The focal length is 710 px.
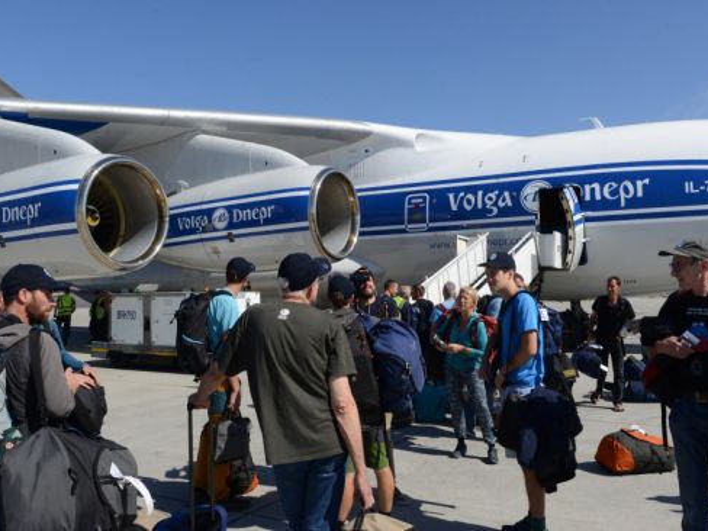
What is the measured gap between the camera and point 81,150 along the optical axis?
10031 millimetres

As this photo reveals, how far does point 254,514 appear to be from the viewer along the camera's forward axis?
4142 millimetres

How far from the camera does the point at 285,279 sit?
9.88 ft

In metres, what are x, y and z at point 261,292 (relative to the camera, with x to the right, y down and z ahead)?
(-1.62, 0.47, 12.42)

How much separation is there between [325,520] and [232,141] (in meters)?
9.60

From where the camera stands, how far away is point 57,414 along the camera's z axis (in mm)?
2585

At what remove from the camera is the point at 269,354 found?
2.82 metres

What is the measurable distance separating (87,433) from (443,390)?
434cm

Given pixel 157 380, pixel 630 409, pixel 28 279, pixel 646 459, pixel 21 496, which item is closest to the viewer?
pixel 21 496

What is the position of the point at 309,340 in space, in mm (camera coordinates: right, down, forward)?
(-175, 296, 2806)

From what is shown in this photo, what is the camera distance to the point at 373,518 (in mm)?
2930

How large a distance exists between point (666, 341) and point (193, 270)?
10028 millimetres

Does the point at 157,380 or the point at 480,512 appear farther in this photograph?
the point at 157,380

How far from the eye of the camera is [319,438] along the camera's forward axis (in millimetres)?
2765

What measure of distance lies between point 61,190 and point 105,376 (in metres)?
2.58

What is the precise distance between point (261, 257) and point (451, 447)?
5.64m

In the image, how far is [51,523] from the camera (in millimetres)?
2377

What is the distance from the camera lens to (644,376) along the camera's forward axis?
10.6 feet

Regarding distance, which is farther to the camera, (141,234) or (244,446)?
(141,234)

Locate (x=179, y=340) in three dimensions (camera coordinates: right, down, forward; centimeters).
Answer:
(-132, 56, 533)

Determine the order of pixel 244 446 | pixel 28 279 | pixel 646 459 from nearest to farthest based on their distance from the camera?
pixel 28 279, pixel 244 446, pixel 646 459

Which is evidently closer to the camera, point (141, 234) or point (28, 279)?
point (28, 279)

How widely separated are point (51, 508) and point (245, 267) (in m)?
2.59
